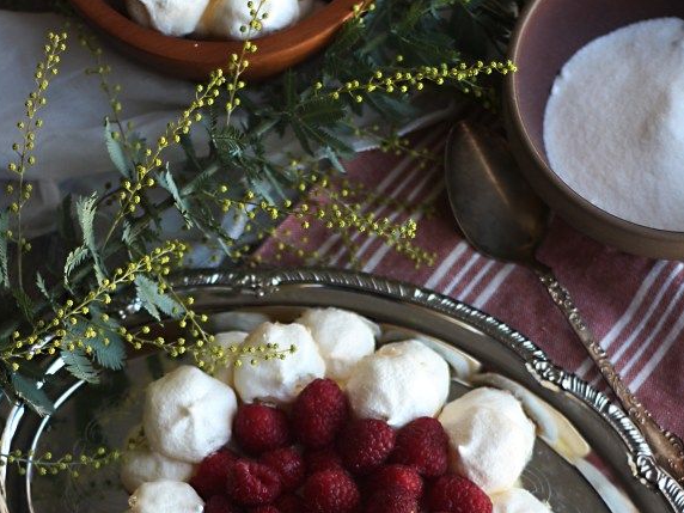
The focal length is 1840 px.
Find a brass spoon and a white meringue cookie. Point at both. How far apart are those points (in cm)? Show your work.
Brass spoon: at (519, 238), depth ≈ 79.6 cm
White meringue cookie: at (489, 437), depth ≈ 73.7 cm
Offset in the image plane ≈ 8.8 cm
Depth offset = 79.6 - 73.7 = 5.9 cm
Straight-line distance = sqrt(offset in the image plane^2 + depth offset^2) = sqrt(8.8^2 + 5.9^2) = 10.6 cm
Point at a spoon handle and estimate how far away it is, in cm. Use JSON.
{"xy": [624, 396], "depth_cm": 78.6}
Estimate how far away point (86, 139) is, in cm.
79.4
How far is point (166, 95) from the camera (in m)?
0.790
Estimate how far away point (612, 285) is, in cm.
80.0
